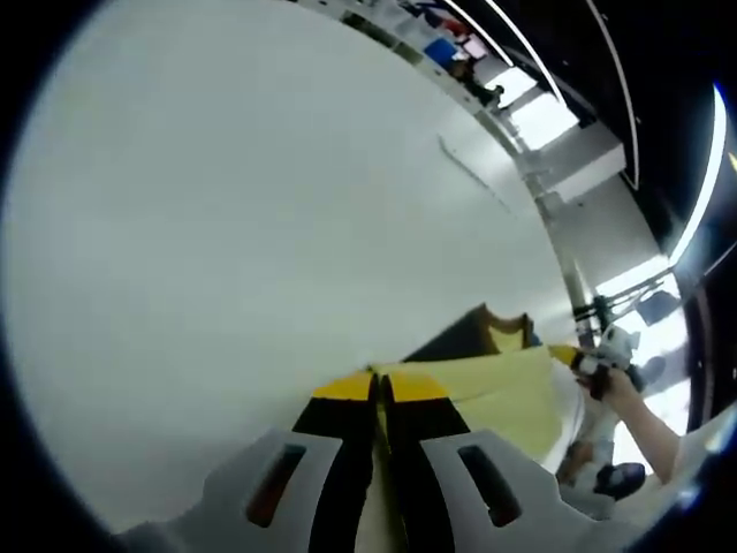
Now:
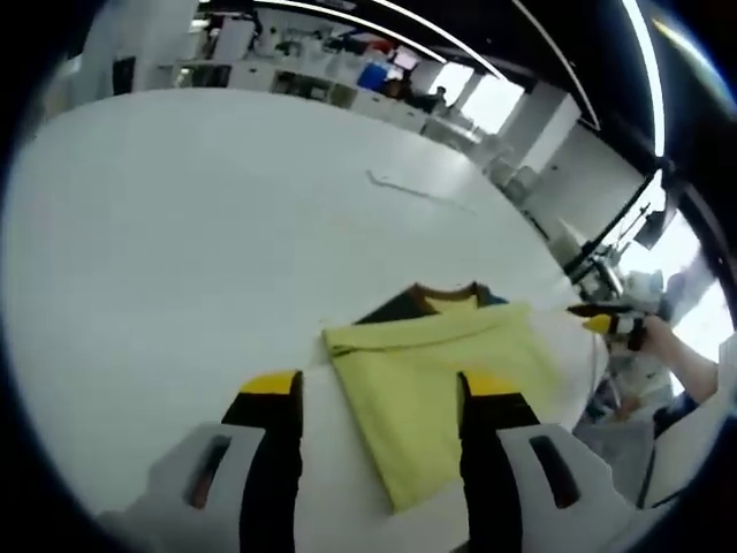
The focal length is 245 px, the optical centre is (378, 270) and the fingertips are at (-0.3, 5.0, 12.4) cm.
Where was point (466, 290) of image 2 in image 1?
[517, 322]
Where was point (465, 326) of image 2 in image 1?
[514, 370]
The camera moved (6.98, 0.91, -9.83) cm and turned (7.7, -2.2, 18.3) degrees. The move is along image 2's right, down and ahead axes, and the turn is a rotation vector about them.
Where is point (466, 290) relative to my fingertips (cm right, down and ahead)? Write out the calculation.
Same point in image 1: (517, 322)
Lens distortion: too large to triangulate
Estimated depth ≈ 35.5 cm
Right of the camera ≈ 13.5 cm
Down from the camera ≈ 3.1 cm
Offset = (right, down, depth) - fingertips = (13.5, 3.1, 35.5) - (-0.3, 5.0, 12.4) = (13.8, -1.9, 23.1) cm
Between the fingers? no
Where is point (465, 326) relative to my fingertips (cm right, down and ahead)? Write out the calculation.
Same point in image 1: (514, 370)
Lens distortion: too large to triangulate
Estimated depth ≈ 29.6 cm
Right of the camera ≈ 11.3 cm
Down from the camera ≈ 7.2 cm
Offset = (right, down, depth) - fingertips = (11.3, 7.2, 29.6) - (-0.3, 5.0, 12.4) = (11.6, 2.2, 17.2) cm
Between the fingers? no
